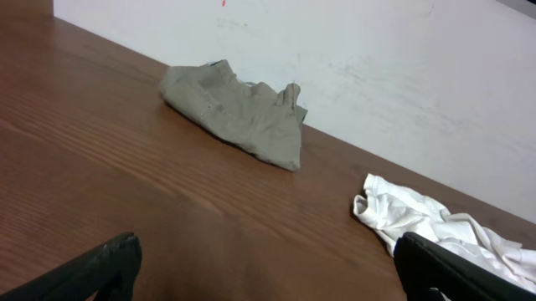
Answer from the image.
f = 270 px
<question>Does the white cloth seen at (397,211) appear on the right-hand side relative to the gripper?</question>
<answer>Yes</answer>
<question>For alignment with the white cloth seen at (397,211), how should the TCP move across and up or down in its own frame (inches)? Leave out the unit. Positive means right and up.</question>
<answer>7.6, -7.5</answer>
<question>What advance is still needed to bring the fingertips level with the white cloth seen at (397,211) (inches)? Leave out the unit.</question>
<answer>10.2</answer>
